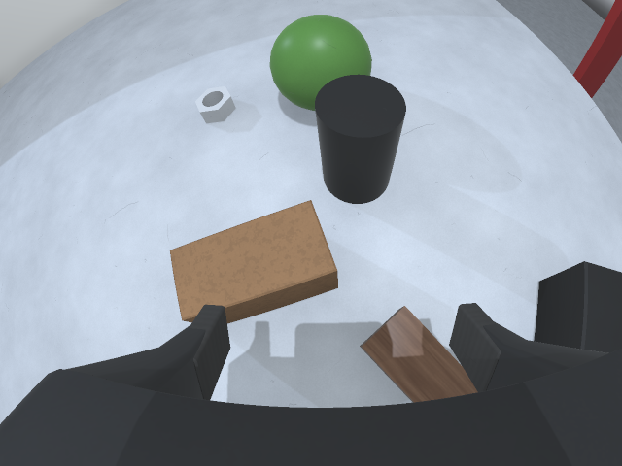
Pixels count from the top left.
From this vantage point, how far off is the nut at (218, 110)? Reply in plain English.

Relative to the camera, the nut at (218, 110) sits at a depth of 19.7cm.

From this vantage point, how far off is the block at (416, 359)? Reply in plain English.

Relative to the camera, the block at (416, 359) sits at a depth of 12.6cm.

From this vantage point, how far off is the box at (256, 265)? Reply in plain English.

Relative to the camera, the box at (256, 265) sits at a depth of 12.4cm.

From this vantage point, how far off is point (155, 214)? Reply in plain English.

Relative to the camera, point (155, 214) sits at a depth of 18.6cm.

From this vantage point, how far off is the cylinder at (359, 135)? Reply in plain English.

Relative to the camera, the cylinder at (359, 135) sits at a depth of 11.7cm.

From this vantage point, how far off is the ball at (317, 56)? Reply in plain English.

Relative to the camera, the ball at (317, 56) sits at a depth of 14.7cm.

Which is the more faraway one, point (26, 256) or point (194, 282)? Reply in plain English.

Comparing point (26, 256) with point (194, 282), the object at greater depth is point (26, 256).

